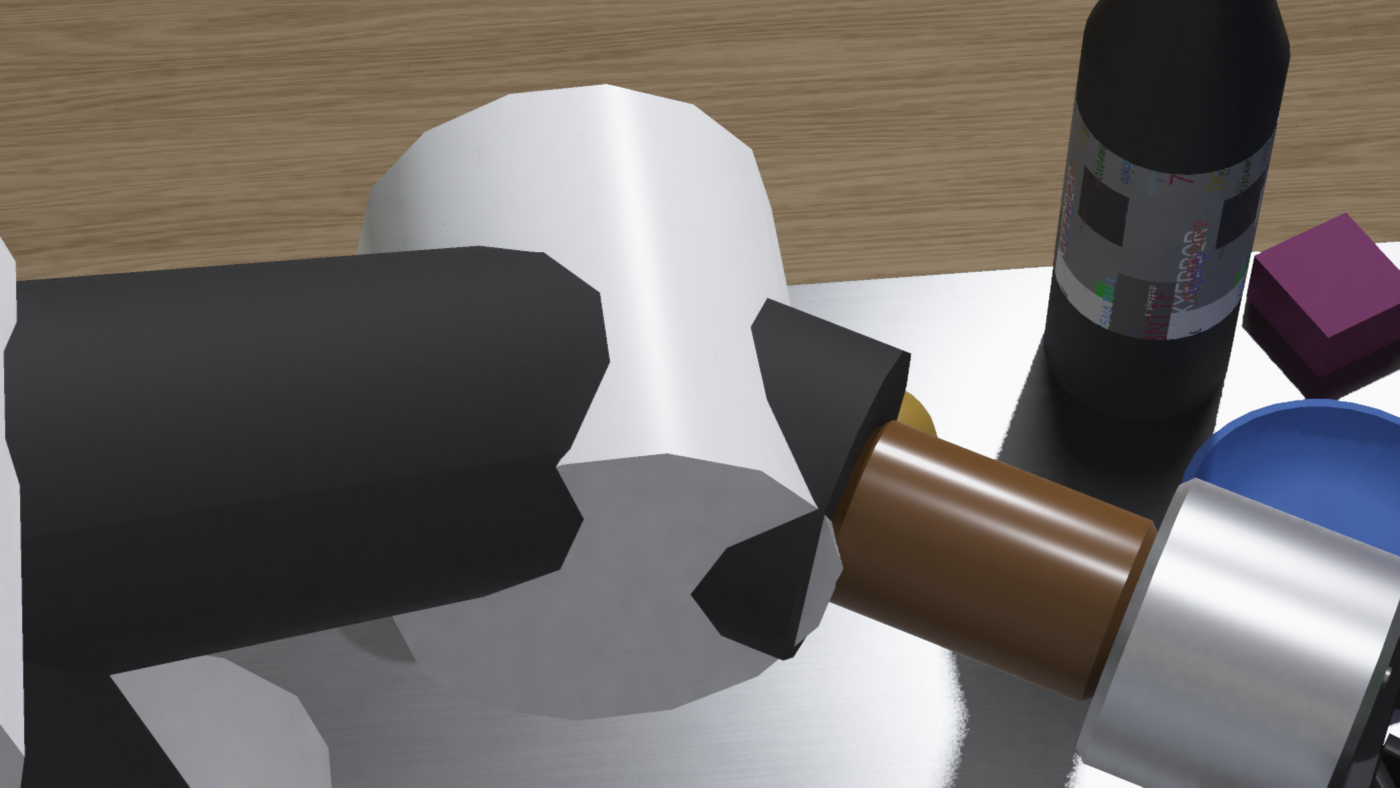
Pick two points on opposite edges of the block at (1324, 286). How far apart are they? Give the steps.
Physical span: about 4.5 cm
Edge pixels: (1299, 234), (1359, 358)
Span in pixels = sqrt((1359 - 1299)^2 + (358 - 234)^2) = 138 px
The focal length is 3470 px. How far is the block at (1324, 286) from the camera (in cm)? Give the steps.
Distance from the camera = focal length * physical span / span in pixels = 3470 * 4.5 / 138 = 113.2 cm
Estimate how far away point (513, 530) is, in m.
0.792
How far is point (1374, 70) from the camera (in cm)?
218.6
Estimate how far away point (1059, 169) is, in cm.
213.2
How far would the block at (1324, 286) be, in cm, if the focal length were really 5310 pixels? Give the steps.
Distance from the camera = focal length * physical span / span in pixels = 5310 * 4.5 / 138 = 173.2 cm
